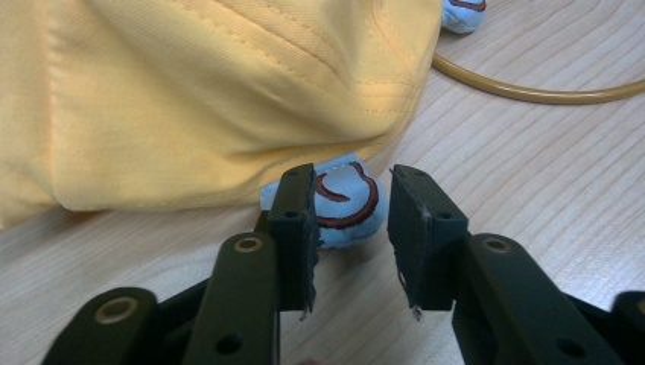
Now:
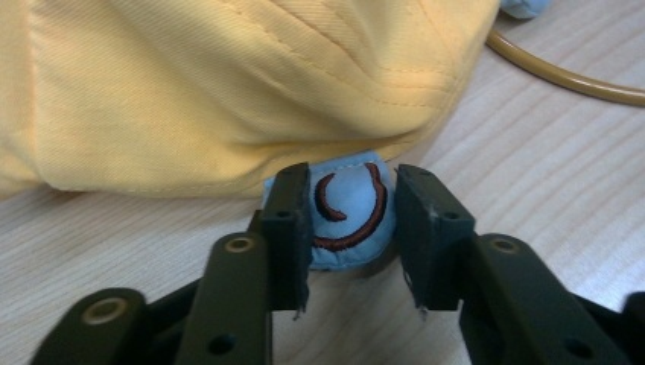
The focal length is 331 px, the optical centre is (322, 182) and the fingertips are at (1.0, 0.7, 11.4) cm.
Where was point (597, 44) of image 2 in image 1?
[504, 54]
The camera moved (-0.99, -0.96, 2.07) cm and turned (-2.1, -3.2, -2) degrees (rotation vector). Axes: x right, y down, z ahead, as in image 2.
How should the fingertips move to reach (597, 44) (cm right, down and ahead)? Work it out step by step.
Match in image 1: (504, 54)
Lens distortion: small
Without the rotation = (504, 54) rotated by (2.1, 3.2, 2) degrees = (537, 42)
Parallax in x = 537 - 597 = -60 px
Pixels from centre = 537 - 322 = 215 px
Depth = (focal length * move right - pixels from centre * move ahead) / parallax = (331 * (-0.99) - 215 * 2.07) / (-60) = (-327.69 - 445.05) / (-60) = -772.74 / (-60) = 12.9 cm
Right of the camera = (x - centre x) * depth / focal length = (597 - 322) * 12.9 / 331 = 10.7 cm
Down from the camera = (y - centre y) * depth / focal length = (44 - 182) * 12.9 / 331 = -5.4 cm
Offset = (right, down, depth) - fingertips = (10.7, -5.4, 12.9) - (1.0, 0.7, 11.4) = (9.7, -6.1, 1.5) cm
Would the fingertips close on that exact spot? no
